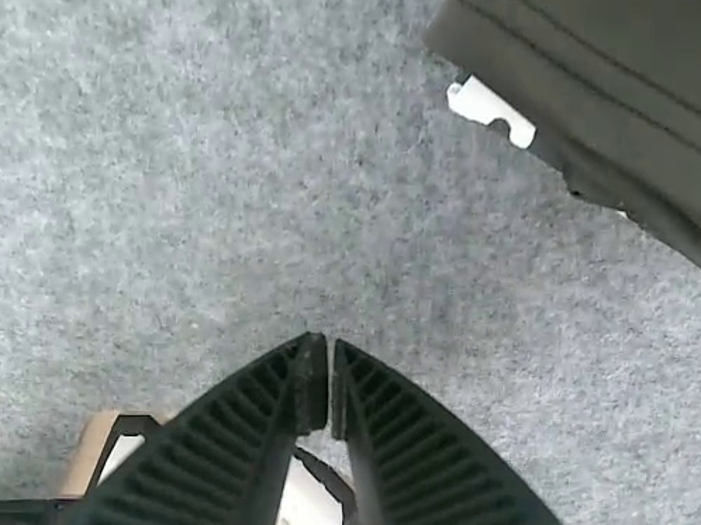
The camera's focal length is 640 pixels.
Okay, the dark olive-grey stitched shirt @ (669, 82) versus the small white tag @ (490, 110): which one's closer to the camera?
dark olive-grey stitched shirt

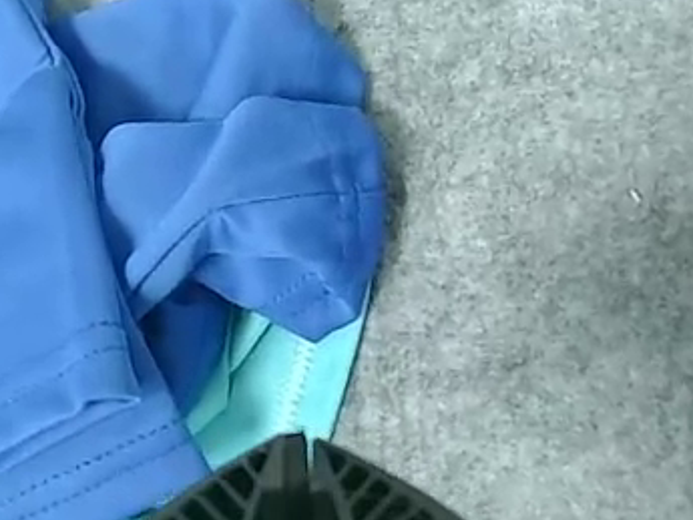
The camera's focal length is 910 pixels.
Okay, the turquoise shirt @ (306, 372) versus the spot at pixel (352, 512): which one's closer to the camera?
spot at pixel (352, 512)

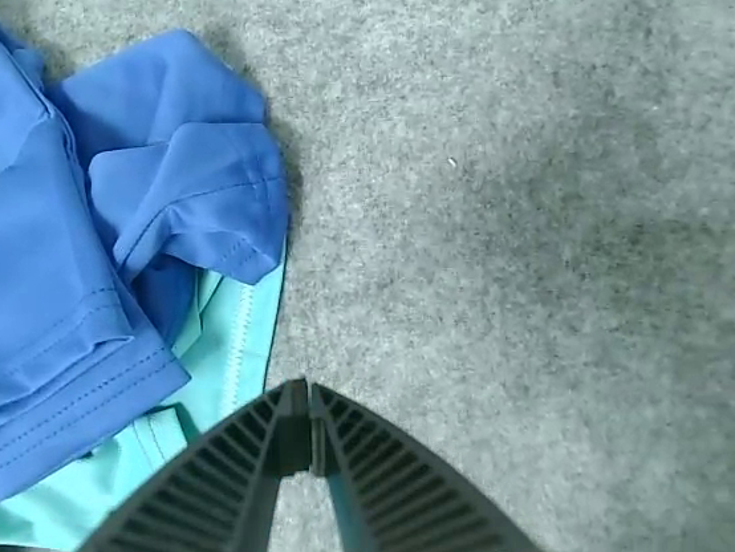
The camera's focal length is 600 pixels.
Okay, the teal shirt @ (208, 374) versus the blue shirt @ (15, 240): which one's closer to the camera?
blue shirt

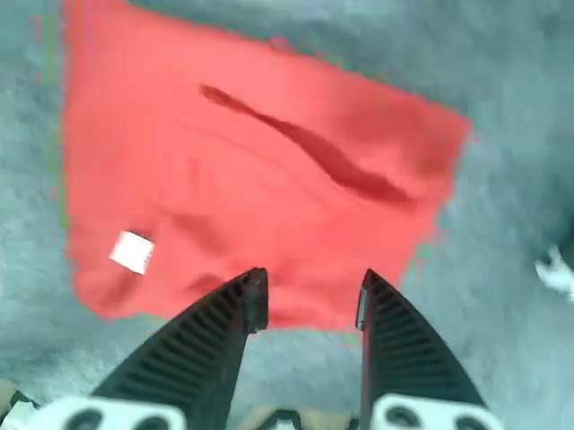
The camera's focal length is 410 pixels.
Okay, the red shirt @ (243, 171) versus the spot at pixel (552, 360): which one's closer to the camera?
red shirt @ (243, 171)

